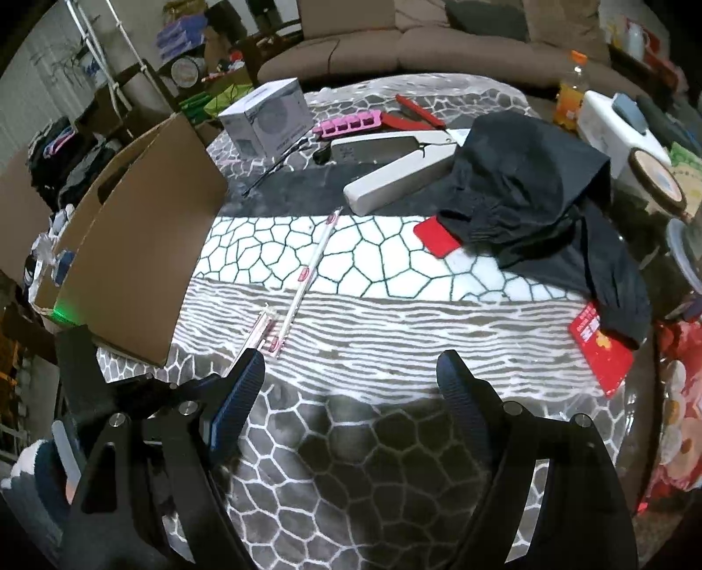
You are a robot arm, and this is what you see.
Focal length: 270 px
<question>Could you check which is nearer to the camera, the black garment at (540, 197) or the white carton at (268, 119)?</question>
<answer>black garment</answer>
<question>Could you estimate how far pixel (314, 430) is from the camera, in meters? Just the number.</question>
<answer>0.190</answer>
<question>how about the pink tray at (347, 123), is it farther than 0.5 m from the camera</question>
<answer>No.</answer>
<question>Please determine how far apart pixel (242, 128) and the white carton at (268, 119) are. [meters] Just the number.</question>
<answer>0.041</answer>
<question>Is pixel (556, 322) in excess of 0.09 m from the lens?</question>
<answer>Yes.</answer>
